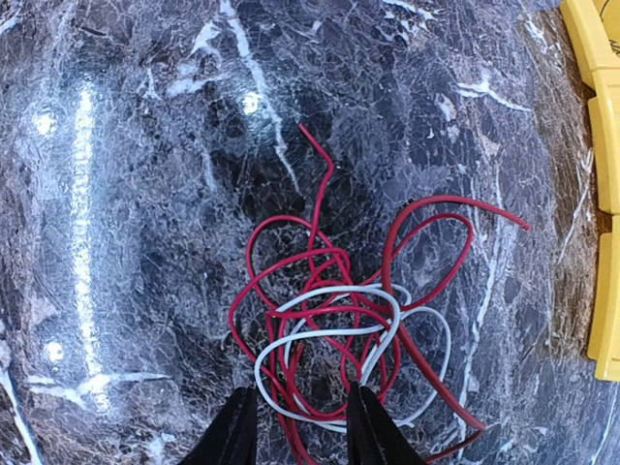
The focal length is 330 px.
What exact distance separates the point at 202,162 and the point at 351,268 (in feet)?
0.26

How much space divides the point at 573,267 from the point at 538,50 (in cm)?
17.4

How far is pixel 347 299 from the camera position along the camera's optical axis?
0.464ft

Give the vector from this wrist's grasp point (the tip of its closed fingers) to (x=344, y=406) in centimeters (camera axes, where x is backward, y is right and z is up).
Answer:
(-4.5, 2.0, -2.8)

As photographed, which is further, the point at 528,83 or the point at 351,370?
the point at 528,83

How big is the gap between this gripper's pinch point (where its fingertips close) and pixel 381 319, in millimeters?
56

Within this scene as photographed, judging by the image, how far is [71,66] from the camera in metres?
0.12

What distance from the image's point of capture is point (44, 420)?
10.5 centimetres

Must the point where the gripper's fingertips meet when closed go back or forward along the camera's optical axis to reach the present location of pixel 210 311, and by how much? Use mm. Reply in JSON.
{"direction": "forward", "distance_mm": 35}

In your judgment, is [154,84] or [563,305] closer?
[154,84]

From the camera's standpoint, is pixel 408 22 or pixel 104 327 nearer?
pixel 104 327

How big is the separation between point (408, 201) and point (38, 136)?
17.7cm

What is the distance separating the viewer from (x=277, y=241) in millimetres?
137

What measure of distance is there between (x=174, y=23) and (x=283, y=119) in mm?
74

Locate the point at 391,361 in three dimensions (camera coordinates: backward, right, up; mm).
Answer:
(-145, 43, -61)

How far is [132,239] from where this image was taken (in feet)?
0.40

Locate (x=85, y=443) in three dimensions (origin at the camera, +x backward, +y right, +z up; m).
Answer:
(-0.110, -0.099, -0.097)

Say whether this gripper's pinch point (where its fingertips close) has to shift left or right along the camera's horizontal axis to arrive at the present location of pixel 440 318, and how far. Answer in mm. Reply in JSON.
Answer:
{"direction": "right", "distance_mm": 70}

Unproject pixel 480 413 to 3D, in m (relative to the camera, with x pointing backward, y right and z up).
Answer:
(-0.159, 0.107, -0.108)

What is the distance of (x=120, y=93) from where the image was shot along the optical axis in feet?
0.40

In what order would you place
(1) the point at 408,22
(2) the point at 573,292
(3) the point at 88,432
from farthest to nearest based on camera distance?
1. (2) the point at 573,292
2. (1) the point at 408,22
3. (3) the point at 88,432

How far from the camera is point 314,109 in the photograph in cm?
14.4

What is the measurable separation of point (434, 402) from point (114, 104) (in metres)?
0.21

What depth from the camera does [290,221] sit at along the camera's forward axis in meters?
0.14

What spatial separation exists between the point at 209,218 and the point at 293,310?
0.05 metres

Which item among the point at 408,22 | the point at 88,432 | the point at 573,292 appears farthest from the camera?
the point at 573,292

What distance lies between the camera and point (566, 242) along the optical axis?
0.18 metres
